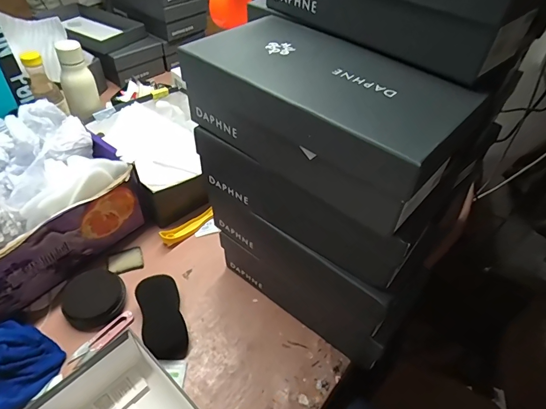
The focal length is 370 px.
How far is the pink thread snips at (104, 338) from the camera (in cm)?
56.2
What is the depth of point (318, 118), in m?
0.37
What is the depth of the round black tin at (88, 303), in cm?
59.2
